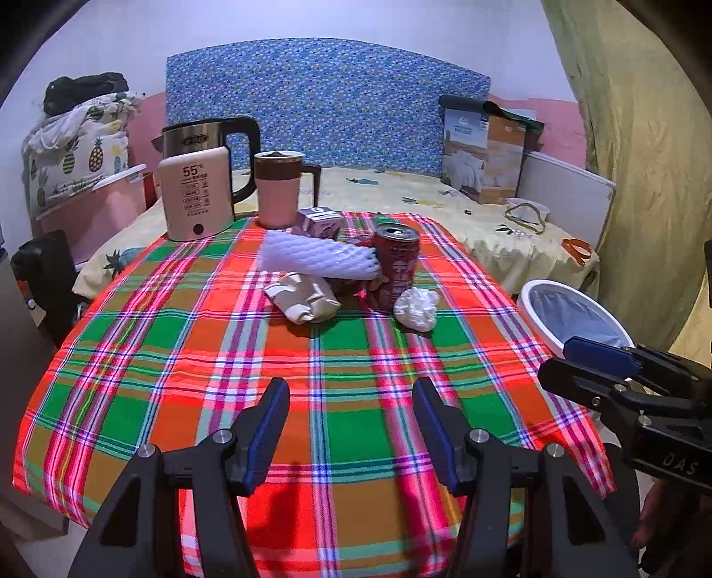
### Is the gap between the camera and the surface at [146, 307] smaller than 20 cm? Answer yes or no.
no

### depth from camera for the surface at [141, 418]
15.6 cm

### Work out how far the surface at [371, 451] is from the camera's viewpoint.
16.6 cm

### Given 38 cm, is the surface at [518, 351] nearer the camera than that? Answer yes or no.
yes

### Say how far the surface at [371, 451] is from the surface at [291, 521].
7.1 cm

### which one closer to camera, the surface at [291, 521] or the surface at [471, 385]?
the surface at [291, 521]

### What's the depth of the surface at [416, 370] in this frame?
23.0 cm

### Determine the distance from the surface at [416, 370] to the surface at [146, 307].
30.6 cm

